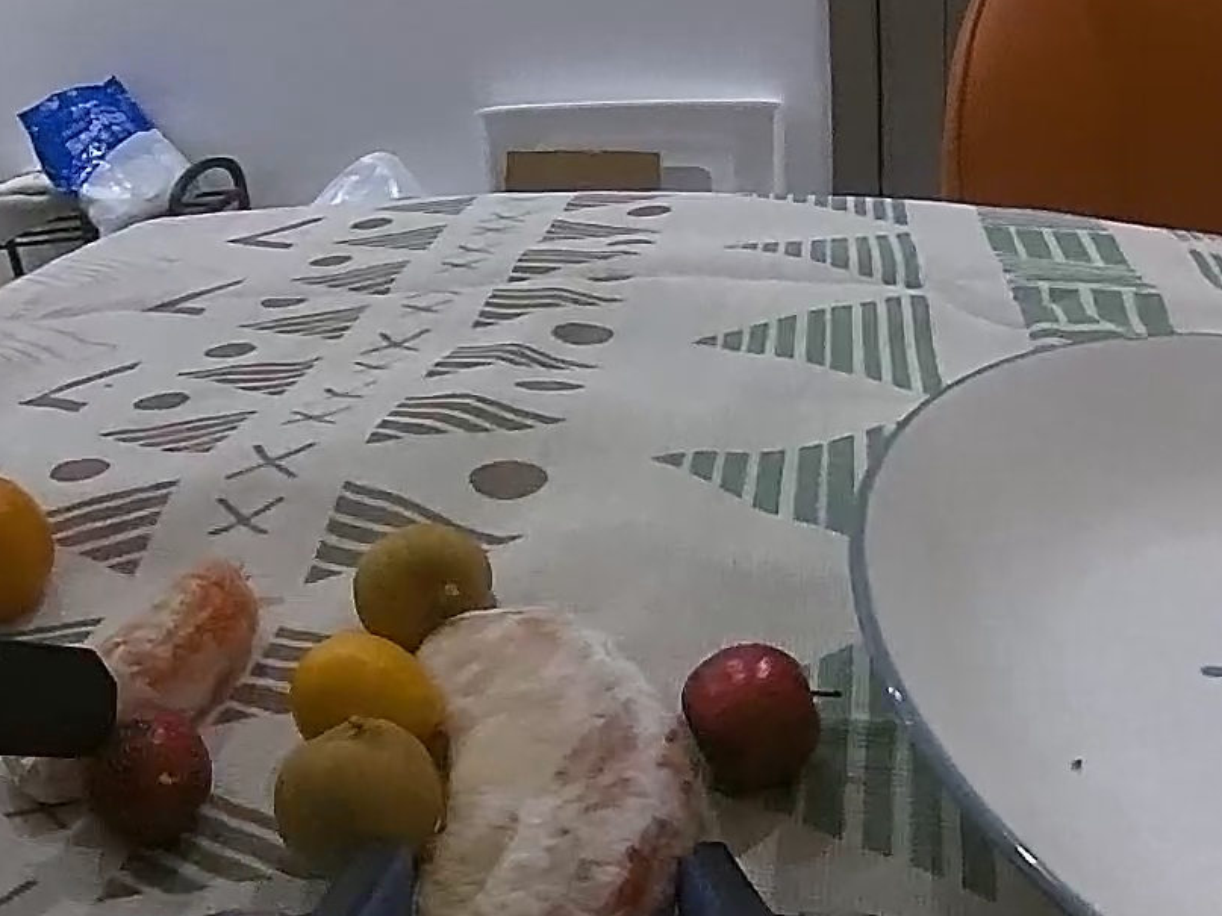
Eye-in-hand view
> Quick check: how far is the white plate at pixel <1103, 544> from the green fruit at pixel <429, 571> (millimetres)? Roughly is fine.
about 139 millimeters
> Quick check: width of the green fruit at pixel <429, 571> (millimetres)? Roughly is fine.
about 28 millimeters
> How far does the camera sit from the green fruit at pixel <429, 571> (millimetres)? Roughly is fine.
about 218 millimeters
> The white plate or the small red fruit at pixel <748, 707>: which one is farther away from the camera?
the white plate
